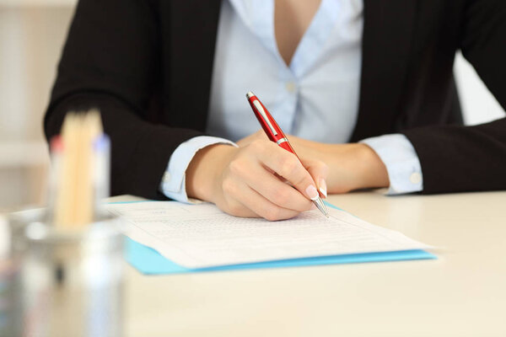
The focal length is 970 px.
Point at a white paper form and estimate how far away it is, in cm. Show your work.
Location: (249, 234)
Edges: (122, 227), (428, 247)
Span in pixels = √((428 − 122)² + (247 − 227)²) = 307 px
True span ≈ 25.5 cm
Depth = focal length × true span ÷ span in pixels = 970 × 25.5 ÷ 307 = 80.6 cm
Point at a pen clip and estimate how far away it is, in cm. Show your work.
Location: (264, 115)
Edges: (255, 99), (277, 135)
Span in pixels = √((277 − 255)² + (135 − 99)²) = 42 px
True span ≈ 4.0 cm
Depth = focal length × true span ÷ span in pixels = 970 × 4.0 ÷ 42 = 92.4 cm
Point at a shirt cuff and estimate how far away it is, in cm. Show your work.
Location: (182, 163)
Edges: (165, 195), (206, 136)
Span in pixels = √((206 − 165)² + (195 − 136)²) = 72 px
True span ≈ 7.3 cm
Depth = focal length × true span ÷ span in pixels = 970 × 7.3 ÷ 72 = 98.3 cm
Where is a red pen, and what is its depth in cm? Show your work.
Location: (277, 136)
Edges: (248, 93), (327, 216)
Span in pixels = √((327 − 248)² + (216 − 93)²) = 146 px
True span ≈ 13.9 cm
Depth = focal length × true span ÷ span in pixels = 970 × 13.9 ÷ 146 = 92.3 cm
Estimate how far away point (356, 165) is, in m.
1.040
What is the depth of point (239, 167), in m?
0.887
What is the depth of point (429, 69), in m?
1.350
